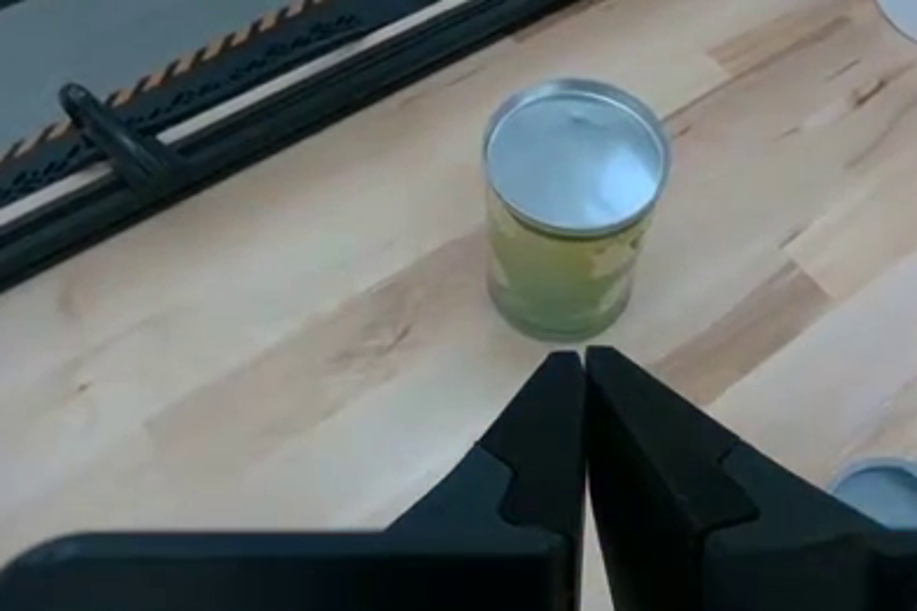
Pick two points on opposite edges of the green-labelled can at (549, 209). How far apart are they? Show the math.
Actual size ≈ 5.7 cm
Edges: (488, 209), (649, 209)
Size in pixels = 649 - 488 = 161 px
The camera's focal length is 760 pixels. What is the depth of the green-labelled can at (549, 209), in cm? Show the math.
Distance = focal length × actual size / size in pixels = 760 × 5.7 / 161 = 26.9 cm
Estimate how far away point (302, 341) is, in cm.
34.1
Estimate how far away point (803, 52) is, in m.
0.43
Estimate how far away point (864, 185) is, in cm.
38.8
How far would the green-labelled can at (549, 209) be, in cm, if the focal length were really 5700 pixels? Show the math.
Distance = focal length × actual size / size in pixels = 5700 × 5.7 / 161 = 201.8 cm
